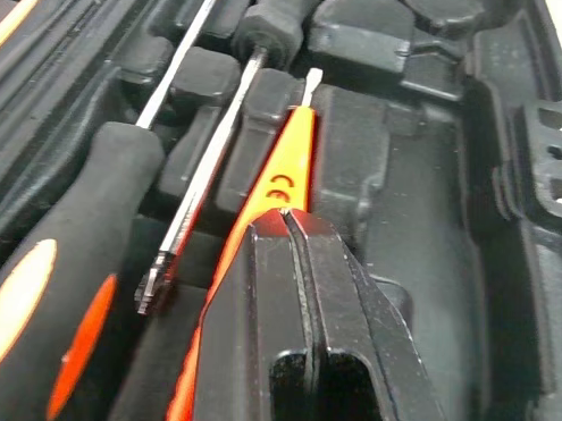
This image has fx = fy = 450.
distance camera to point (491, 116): 0.142 metres
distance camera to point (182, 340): 0.089 metres
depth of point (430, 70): 0.159 metres
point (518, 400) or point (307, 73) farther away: point (307, 73)
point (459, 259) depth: 0.127 metres
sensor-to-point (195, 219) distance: 0.108 metres
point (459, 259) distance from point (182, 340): 0.079 metres
